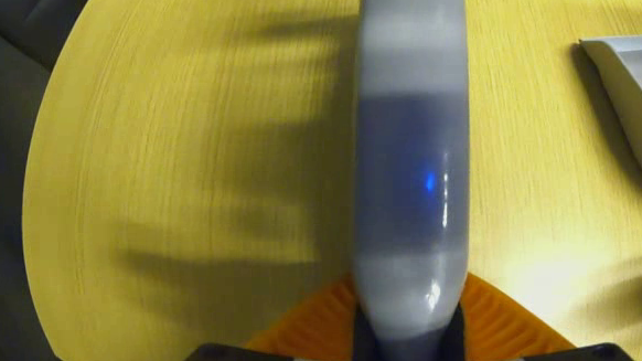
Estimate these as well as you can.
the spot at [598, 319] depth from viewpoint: 125mm
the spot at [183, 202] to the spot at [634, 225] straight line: 238mm
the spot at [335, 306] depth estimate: 111mm
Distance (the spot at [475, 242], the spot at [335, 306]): 77mm
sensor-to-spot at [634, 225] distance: 126mm
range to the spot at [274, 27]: 193mm
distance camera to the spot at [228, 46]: 198mm
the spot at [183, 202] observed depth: 187mm
